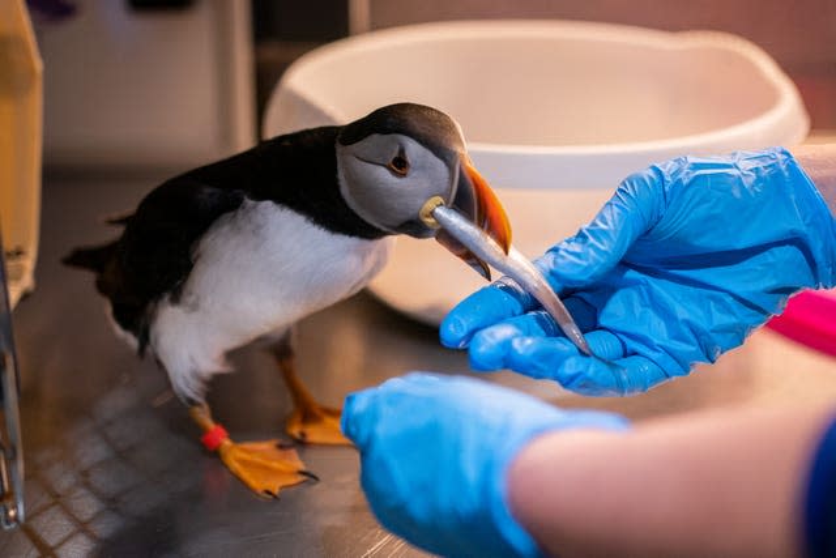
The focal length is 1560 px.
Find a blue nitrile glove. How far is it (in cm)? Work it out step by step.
Pixel: (664, 273)
Endpoints: (472, 363), (824, 203)
Size in pixels = √((824 − 472)² + (363 − 203)²) = 387 px
Physical size ≈ 19.1 cm
Depth = focal length × physical size / size in pixels = 1560 × 19.1 / 387 = 77.0 cm
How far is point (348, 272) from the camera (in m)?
0.844
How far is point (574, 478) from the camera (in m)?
0.570
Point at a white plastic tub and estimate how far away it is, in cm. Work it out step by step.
Pixel: (542, 115)
Endpoints: (268, 135), (797, 96)
Size in pixels = √((797 − 268)² + (135 − 96)²) = 530 px
Physical size ≈ 37.2 cm
Depth = focal length × physical size / size in pixels = 1560 × 37.2 / 530 = 109.5 cm
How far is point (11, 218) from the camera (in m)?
1.016
